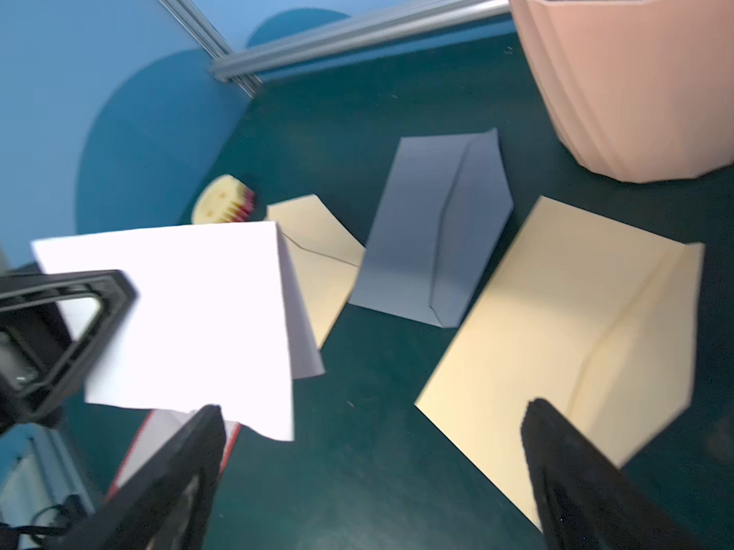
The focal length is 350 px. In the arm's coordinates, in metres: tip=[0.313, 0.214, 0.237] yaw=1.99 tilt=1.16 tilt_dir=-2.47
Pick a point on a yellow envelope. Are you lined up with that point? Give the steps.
Yellow envelope: pixel (325, 250)
Spot straight below the gripper: (516, 474)
Error right in the picture ≈ -0.181 m
Error up in the picture ≈ 0.234 m
Picture right, in the arm's axes = (cos(yaw), sin(yaw)) = (cos(1.99), sin(1.99)) = (-0.407, 0.913)
Picture up, in the arm's axes = (-sin(yaw), cos(yaw)) = (-0.913, -0.407)
Move = error right · picture right + error up · picture up = -0.181 · (-0.407, 0.913) + 0.234 · (-0.913, -0.407) = (-0.140, -0.260) m
Target = tip + move = (0.313, 0.214) + (-0.140, -0.260) = (0.173, -0.046) m
Length of the move = √((-0.140)² + (-0.260)²) = 0.295 m
Lined up (within 0.02 m)? 0.295 ≥ 0.02, so no
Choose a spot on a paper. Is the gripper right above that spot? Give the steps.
Paper: pixel (578, 331)
Spot straight below the gripper: (516, 474)
Error right in the picture ≈ 0.068 m
Error up in the picture ≈ 0.087 m
Picture right, in the arm's axes = (cos(yaw), sin(yaw)) = (cos(1.99), sin(1.99)) = (-0.407, 0.913)
Picture up, in the arm's axes = (-sin(yaw), cos(yaw)) = (-0.913, -0.407)
Move = error right · picture right + error up · picture up = 0.068 · (-0.407, 0.913) + 0.087 · (-0.913, -0.407) = (-0.107, 0.027) m
Target = tip + move = (0.313, 0.214) + (-0.107, 0.027) = (0.206, 0.241) m
Length of the move = √((-0.107)² + 0.027²) = 0.110 m
Lined up (within 0.02 m)? 0.110 ≥ 0.02, so no
